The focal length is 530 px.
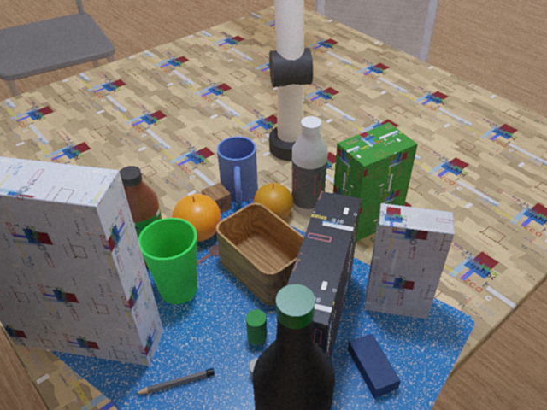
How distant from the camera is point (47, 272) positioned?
0.591m

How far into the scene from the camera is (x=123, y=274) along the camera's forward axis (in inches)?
22.90

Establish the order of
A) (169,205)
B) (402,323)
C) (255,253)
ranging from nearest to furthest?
(402,323) → (255,253) → (169,205)

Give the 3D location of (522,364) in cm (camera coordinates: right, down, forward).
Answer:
(75.9, 48.5, 158.3)

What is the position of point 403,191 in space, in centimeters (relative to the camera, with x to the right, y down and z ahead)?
(20.9, -2.1, 84.0)

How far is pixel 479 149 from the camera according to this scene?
1029mm

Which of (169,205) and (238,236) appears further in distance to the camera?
(169,205)

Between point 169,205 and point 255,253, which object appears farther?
point 169,205

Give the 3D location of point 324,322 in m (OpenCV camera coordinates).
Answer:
(0.054, 0.124, 0.554)

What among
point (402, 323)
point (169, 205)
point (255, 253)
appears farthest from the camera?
point (169, 205)

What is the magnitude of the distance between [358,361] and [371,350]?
2.2 centimetres

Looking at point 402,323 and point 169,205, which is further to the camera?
point 169,205

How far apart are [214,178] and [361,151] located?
12.49 inches

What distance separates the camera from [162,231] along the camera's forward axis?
75.0 cm

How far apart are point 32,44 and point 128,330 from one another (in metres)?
1.872

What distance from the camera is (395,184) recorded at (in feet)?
2.672

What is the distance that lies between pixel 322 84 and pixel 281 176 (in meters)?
0.343

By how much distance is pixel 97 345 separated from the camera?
686 mm

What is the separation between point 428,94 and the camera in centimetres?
118.0

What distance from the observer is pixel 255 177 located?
91.8cm

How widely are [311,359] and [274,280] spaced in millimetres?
288

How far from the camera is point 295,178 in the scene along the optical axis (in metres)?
0.860

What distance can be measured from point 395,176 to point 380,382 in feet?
1.008
